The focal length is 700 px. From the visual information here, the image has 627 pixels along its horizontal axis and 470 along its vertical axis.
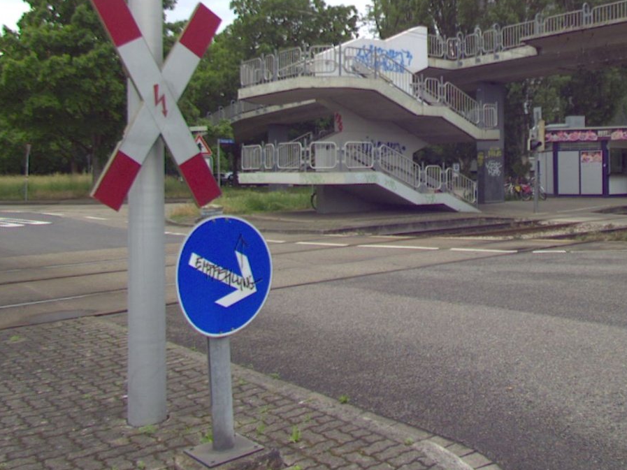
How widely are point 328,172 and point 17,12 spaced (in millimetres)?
27653

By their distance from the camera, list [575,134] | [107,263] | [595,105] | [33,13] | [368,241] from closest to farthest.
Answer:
[107,263], [368,241], [575,134], [33,13], [595,105]

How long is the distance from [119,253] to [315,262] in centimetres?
342

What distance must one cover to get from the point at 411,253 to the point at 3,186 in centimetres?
3784

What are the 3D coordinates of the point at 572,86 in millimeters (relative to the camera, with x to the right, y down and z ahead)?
(21902, -12121, 55776)

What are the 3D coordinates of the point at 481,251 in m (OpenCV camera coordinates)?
(2.89, 0.28, 11.73)

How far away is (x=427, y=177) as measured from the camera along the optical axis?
22879mm

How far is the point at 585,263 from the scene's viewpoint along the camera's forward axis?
367 inches

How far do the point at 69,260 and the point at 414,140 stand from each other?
16808 millimetres

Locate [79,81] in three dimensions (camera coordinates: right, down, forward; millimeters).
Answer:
(-12433, -8111, 39080)

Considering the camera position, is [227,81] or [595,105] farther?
[227,81]

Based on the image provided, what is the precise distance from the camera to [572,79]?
52.0m

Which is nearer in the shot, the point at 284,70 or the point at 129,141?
the point at 284,70

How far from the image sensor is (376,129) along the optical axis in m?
25.0

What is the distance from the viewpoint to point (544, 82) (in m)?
52.4

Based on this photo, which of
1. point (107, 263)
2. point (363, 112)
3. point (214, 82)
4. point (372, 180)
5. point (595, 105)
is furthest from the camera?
point (214, 82)

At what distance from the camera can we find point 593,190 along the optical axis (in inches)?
1207

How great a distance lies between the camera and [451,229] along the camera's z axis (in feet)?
52.5

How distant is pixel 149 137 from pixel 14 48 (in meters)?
9.26

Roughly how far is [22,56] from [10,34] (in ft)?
7.36

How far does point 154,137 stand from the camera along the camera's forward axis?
134ft

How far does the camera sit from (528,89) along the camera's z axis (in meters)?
54.5

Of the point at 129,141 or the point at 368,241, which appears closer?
the point at 368,241
